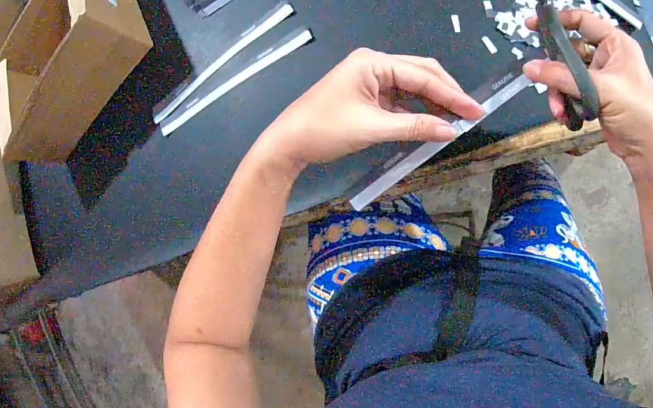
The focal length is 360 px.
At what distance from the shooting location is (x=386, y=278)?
1.289 feet

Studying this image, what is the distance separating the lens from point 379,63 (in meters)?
0.21

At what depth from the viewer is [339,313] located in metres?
0.40

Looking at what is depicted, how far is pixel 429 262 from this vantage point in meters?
0.39

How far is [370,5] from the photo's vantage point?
319mm

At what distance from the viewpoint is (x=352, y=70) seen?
0.21m

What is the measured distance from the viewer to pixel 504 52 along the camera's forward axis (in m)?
0.29

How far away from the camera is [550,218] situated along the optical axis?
0.40 metres

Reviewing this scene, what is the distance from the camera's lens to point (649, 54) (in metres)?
0.24
